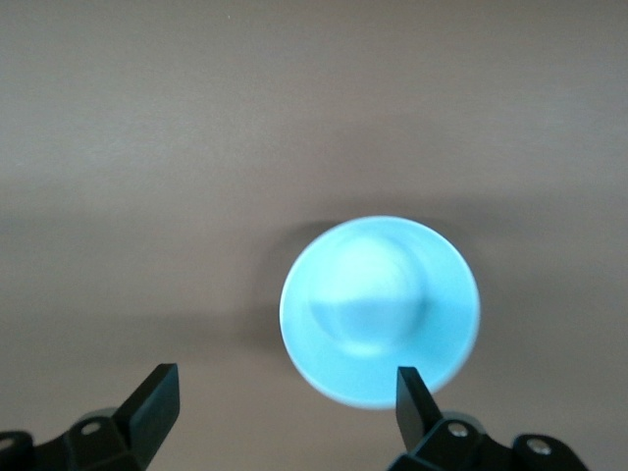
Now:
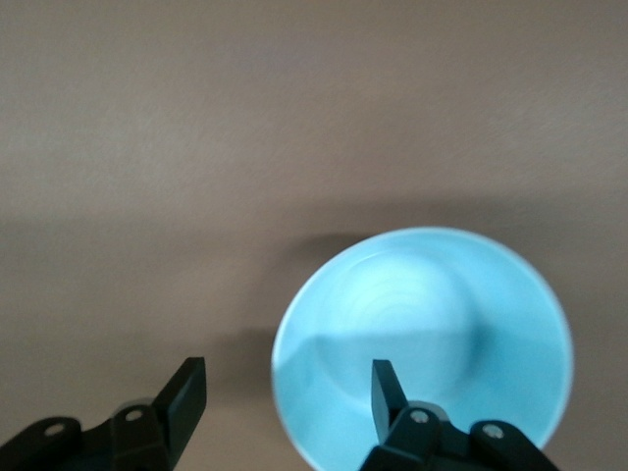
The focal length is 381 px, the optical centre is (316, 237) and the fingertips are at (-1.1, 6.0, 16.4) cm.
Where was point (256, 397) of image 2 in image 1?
[267, 347]
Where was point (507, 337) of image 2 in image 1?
[442, 303]
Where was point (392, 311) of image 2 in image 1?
[364, 281]
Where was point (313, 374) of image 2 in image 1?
[309, 326]
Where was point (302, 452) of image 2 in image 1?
[309, 379]
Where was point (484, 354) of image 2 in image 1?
[426, 316]
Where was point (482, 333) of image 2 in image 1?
[426, 300]
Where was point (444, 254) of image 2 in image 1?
[399, 238]
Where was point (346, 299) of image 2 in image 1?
[330, 271]
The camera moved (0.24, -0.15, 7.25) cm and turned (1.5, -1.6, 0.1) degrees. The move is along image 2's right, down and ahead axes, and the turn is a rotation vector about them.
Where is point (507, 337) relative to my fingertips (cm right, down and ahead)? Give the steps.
Same point in image 1: (442, 303)
Lens distortion: small
With the camera's turn undone = (442, 303) rotated by (-1.5, 1.6, -0.1) degrees = (455, 314)
Parallax in x = 455 - 507 = -52 px
Pixels from centre = 455 - 316 = 139 px
Depth = (focal length * move right - pixels from centre * move ahead) / parallax = (381 * 0.24 - 139 * 7.25) / (-52) = (91.44 - 1007.75) / (-52) = -916.31 / (-52) = 17.6 cm
Right of the camera = (x - centre x) * depth / focal length = (507 - 316) * 17.6 / 381 = 8.8 cm
Down from the camera = (y - centre y) * depth / focal length = (337 - 237) * 17.6 / 381 = 4.6 cm
From the fingertips = (right, down, depth) - fingertips = (8.8, 4.6, 17.6) - (-1.1, 6.0, 16.4) = (9.9, -1.4, 1.2) cm
If I closed now, would that point be between the fingertips? no
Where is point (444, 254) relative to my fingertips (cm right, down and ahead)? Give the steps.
Same point in image 1: (399, 238)
Lens distortion: small
With the camera's turn undone = (399, 238) rotated by (-1.5, 1.6, -0.1) degrees = (410, 248)
Parallax in x = 410 - 444 = -34 px
Pixels from centre = 410 - 316 = 94 px
Depth = (focal length * move right - pixels from centre * move ahead) / parallax = (381 * 0.24 - 94 * 7.25) / (-34) = (91.44 - 681.5) / (-34) = -590.06 / (-34) = 17.4 cm
Right of the camera = (x - centre x) * depth / focal length = (444 - 316) * 17.4 / 381 = 5.8 cm
Down from the camera = (y - centre y) * depth / focal length = (254 - 237) * 17.4 / 381 = 0.8 cm
From the fingertips = (right, down, depth) - fingertips = (5.8, 0.8, 17.4) - (-1.1, 6.0, 16.4) = (6.9, -5.2, 1.0) cm
If I closed now, would that point be between the fingertips? no
